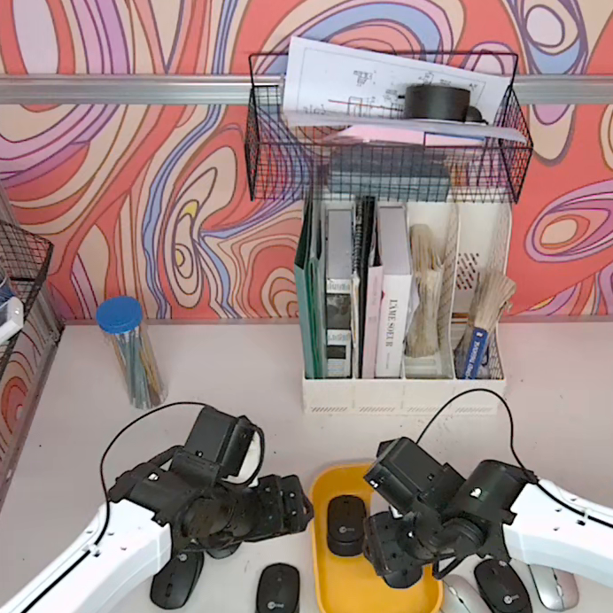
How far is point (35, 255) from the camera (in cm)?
87.7
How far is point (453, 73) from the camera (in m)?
0.877
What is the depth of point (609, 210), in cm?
110.2
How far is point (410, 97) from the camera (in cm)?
84.9
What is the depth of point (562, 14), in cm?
86.6
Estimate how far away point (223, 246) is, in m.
1.146
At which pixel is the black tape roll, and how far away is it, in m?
(422, 103), 0.840 m
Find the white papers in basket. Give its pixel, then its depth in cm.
(322, 81), 86.9 cm
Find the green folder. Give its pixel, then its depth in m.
(311, 270), 0.883 m
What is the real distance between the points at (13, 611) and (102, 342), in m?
0.576
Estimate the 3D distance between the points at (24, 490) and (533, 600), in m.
0.800
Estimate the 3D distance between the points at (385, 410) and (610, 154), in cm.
53.8
